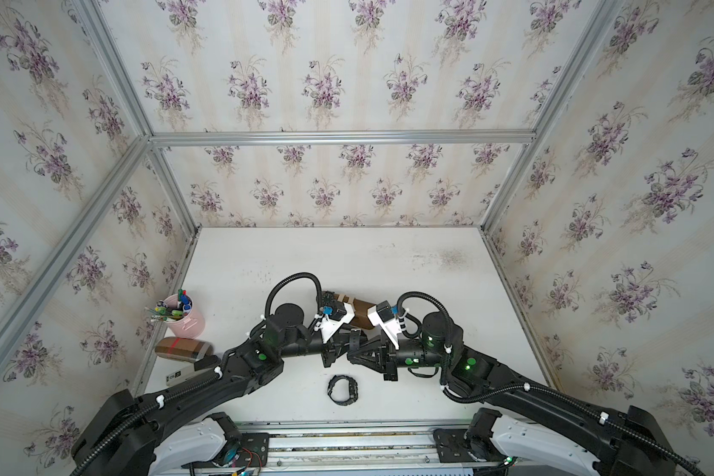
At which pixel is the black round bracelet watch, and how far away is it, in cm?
(353, 395), 78.3 cm
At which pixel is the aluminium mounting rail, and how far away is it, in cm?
(395, 445), 75.4 cm
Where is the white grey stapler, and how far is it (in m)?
(176, 371), 0.842 m
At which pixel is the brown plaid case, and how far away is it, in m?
(181, 349), 0.866 m
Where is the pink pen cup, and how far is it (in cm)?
(178, 311), 83.9 cm
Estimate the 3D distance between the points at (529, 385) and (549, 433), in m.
0.145
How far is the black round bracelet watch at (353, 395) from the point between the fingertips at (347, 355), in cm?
19.1
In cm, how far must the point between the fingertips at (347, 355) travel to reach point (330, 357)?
4.8
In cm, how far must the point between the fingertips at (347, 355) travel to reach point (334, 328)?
7.6
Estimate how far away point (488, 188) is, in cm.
113.7
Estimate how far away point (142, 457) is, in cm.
40.2
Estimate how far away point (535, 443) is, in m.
0.559
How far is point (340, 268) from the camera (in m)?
1.091
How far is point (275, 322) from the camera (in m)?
0.573
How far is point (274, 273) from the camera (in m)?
1.086
